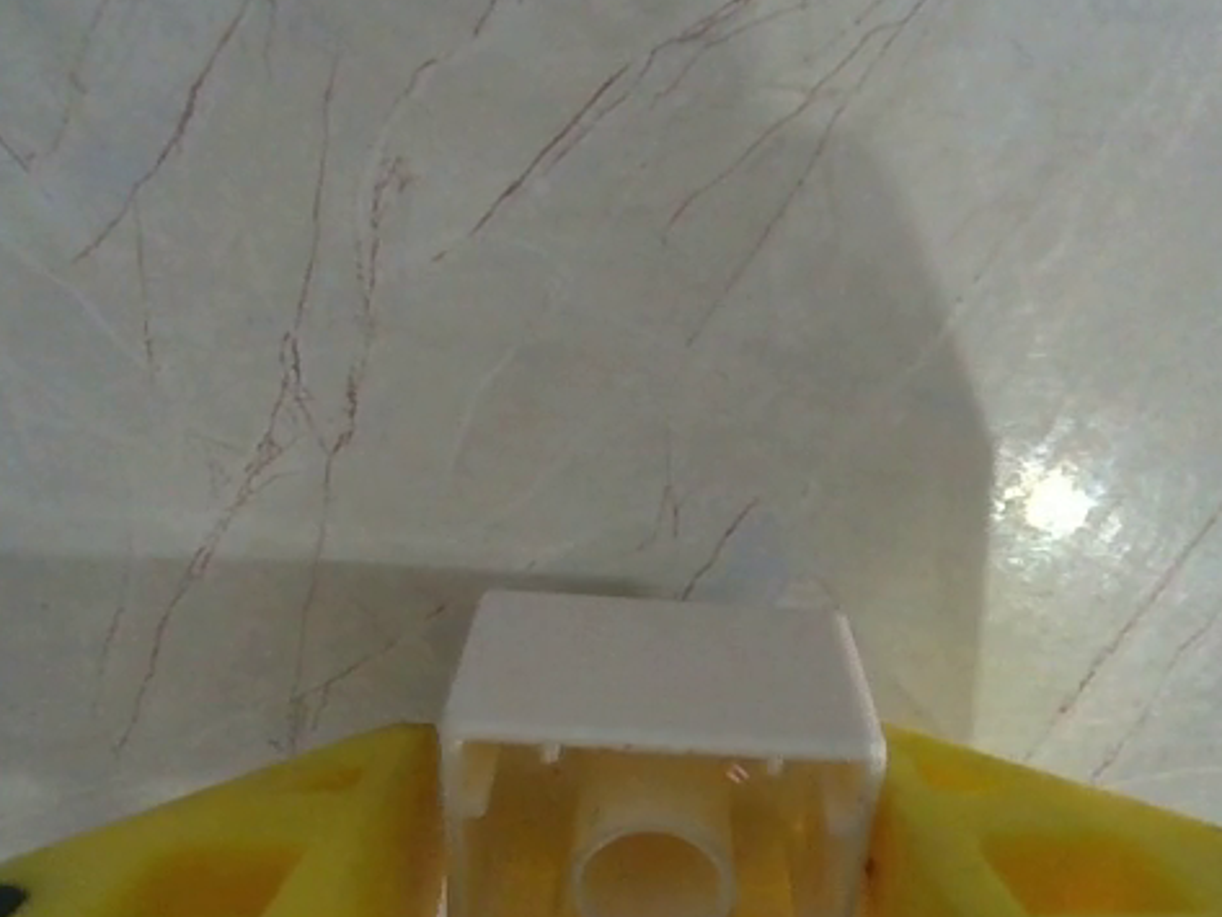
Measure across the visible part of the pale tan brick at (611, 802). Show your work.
Real size: about 3.1 cm
Endpoints: (445, 802), (874, 802)
Size in pixels = 874 - 445 = 429 px
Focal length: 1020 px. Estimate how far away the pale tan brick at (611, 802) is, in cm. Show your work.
Distance from the camera = focal length * real size / size in pixels = 1020 * 3.1 / 429 = 7.4 cm
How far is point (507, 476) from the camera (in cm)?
9.0
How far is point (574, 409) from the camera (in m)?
0.088
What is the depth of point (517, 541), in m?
0.092
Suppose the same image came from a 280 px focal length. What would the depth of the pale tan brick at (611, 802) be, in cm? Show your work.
Distance from the camera = focal length * real size / size in pixels = 280 * 3.1 / 429 = 2.0 cm
